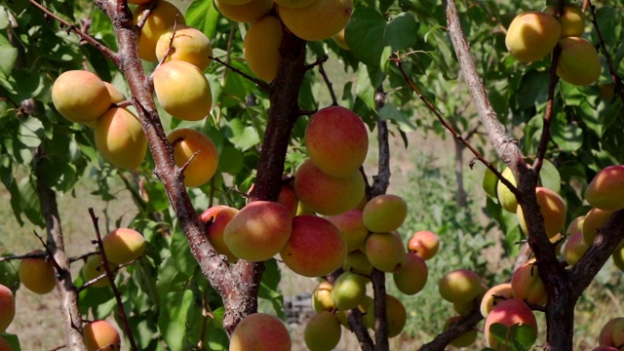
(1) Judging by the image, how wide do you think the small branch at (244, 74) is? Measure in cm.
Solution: 0.3 cm
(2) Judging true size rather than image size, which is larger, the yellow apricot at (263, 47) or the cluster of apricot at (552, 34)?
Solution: the cluster of apricot
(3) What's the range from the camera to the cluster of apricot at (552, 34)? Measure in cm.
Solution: 114.7 cm
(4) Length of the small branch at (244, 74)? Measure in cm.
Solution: 4.7 cm
